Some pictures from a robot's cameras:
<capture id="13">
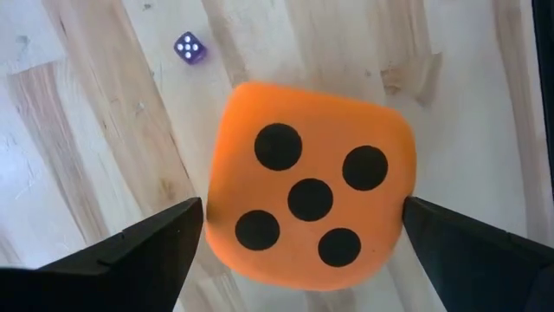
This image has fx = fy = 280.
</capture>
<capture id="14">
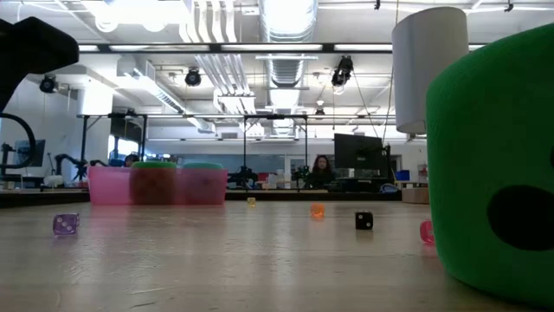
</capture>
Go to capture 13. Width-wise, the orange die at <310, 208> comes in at 0.069 m.
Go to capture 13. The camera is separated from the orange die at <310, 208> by 0.098 m.
